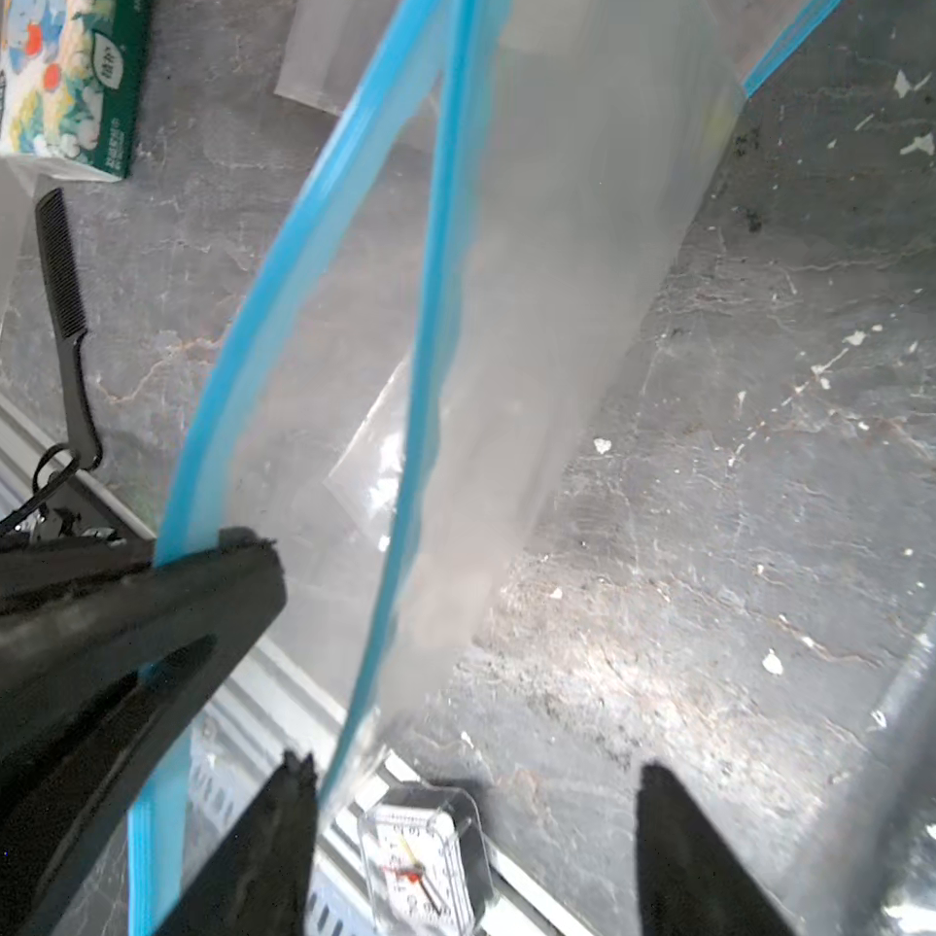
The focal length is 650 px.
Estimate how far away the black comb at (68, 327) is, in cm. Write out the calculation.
Real size: about 21.6 cm
Edges: (49, 192), (89, 468)
Size in the image = sqrt((89 - 49)^2 + (468 - 192)^2) = 279 px
Distance from the camera = focal length * real size / size in the image = 650 * 21.6 / 279 = 50.3 cm
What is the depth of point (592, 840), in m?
0.310
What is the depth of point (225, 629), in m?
0.114
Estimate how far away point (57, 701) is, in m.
0.090
